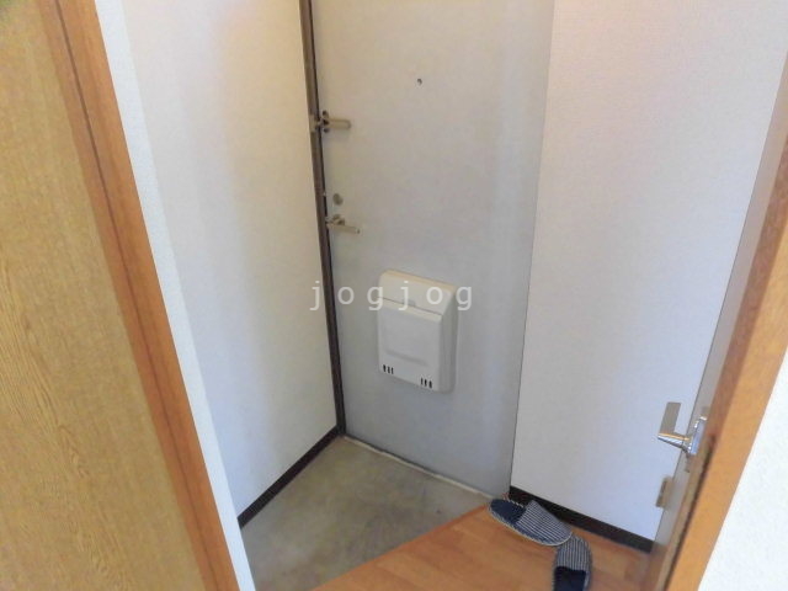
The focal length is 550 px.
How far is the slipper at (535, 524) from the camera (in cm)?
173.1
